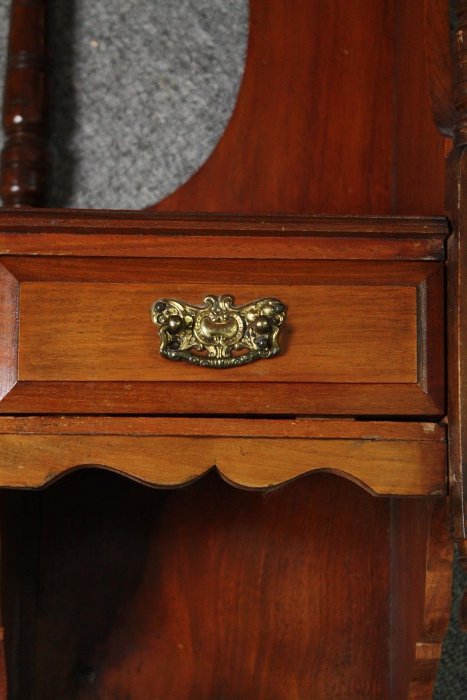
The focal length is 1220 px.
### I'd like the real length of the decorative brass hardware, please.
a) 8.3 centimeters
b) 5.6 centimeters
a) 8.3 centimeters

